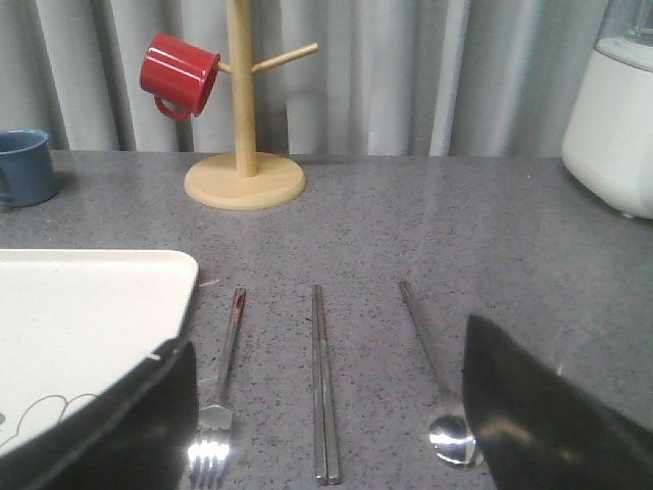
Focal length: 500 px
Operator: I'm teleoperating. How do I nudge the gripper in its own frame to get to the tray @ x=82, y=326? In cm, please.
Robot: The fingertips will meet the tray @ x=82, y=326 after a gripper-frame move of 19.4 cm left, 13.7 cm down and 24.7 cm forward.
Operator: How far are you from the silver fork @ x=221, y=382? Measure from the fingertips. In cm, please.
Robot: Something like 26.0 cm.
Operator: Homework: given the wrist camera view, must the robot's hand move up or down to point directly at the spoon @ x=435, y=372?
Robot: Go down to aim at the spoon @ x=435, y=372.
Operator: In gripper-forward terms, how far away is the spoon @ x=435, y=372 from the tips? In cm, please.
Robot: I'd say 21.3 cm.
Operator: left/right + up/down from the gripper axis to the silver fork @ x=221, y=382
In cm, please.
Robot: It's 7.6 cm left and 15.2 cm down in the gripper's frame.
